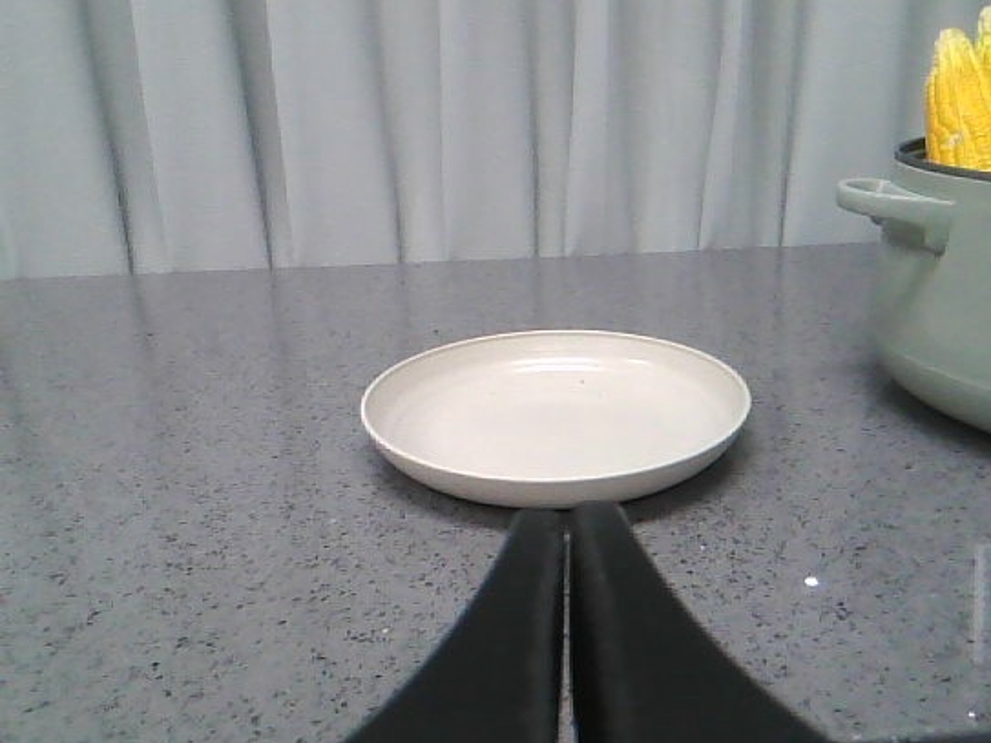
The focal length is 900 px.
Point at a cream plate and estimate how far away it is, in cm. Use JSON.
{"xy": [557, 418], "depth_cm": 48.6}
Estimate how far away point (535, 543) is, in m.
0.104
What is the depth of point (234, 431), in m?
0.500
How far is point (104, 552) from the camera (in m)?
0.385
